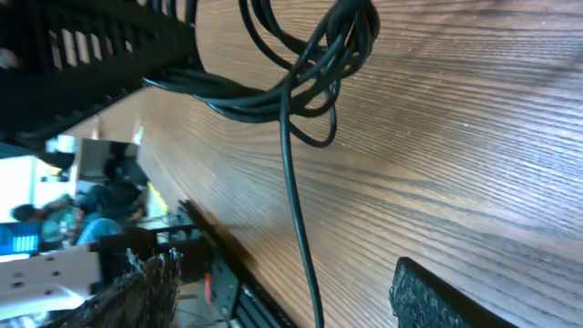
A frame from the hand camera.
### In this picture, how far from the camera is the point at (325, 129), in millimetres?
~313 mm

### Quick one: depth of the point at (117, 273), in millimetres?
~335 mm

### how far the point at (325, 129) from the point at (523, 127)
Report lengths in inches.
~6.6 in

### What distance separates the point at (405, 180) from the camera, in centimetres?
~24.4 cm

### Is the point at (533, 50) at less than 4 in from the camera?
no

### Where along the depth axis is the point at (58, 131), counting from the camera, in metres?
~0.117 m

